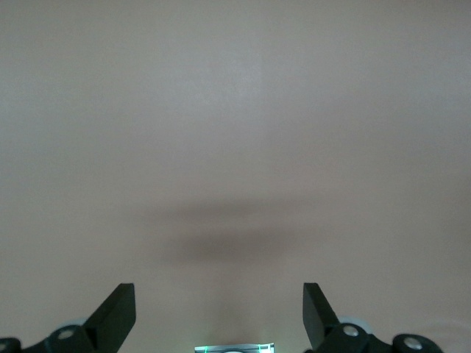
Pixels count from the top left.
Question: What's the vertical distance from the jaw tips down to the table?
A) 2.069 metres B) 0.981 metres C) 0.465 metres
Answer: C)

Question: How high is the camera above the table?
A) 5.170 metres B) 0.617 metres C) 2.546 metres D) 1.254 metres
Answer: B)

